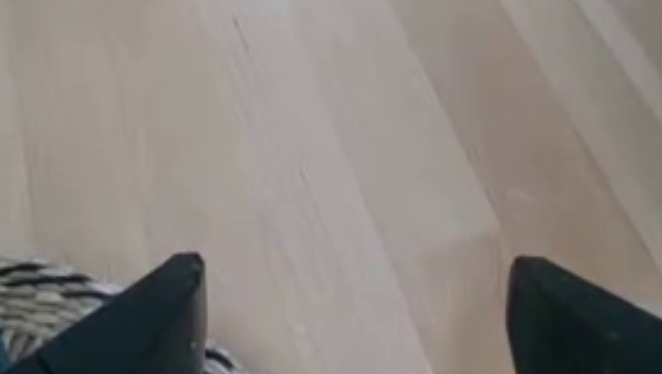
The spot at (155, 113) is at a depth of 37.0 cm.
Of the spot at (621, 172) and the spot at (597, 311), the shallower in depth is the spot at (597, 311).
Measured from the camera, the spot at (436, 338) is 30.2 cm away.
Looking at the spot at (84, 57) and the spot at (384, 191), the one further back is the spot at (84, 57).
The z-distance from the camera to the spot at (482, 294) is 30.9 cm.
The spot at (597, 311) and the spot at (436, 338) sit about 21.8 cm from each other.
